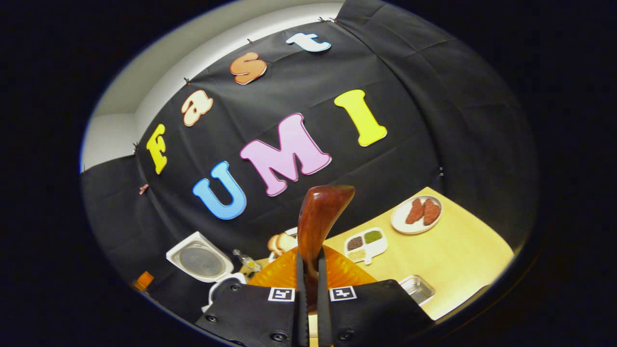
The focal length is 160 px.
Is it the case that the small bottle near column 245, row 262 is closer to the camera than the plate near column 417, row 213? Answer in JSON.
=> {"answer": false}
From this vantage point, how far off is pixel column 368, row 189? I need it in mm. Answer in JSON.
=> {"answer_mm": 715}
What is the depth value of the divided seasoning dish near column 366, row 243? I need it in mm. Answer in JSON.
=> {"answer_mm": 488}
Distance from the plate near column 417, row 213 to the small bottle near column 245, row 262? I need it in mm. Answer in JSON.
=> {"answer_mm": 799}
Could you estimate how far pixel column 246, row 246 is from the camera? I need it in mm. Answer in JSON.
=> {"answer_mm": 841}
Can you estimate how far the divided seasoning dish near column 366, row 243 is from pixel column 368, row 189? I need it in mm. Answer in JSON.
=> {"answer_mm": 317}
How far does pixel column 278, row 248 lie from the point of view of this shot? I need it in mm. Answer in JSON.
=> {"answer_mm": 470}
